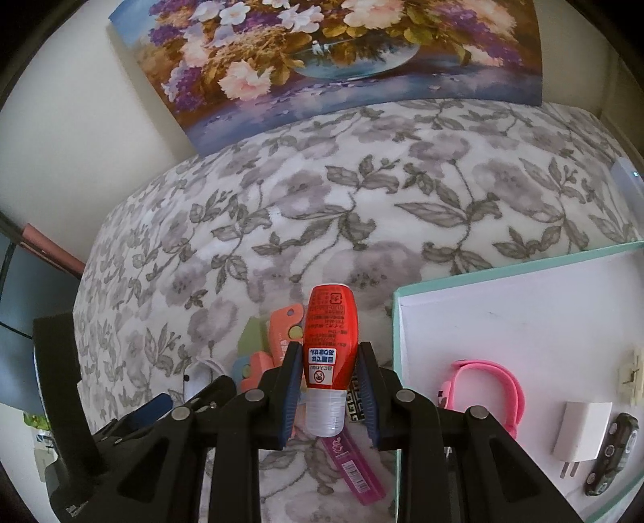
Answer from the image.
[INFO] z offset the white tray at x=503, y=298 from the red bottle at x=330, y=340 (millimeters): 30
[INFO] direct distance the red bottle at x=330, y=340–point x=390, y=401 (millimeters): 45
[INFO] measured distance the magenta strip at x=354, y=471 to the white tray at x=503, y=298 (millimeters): 158
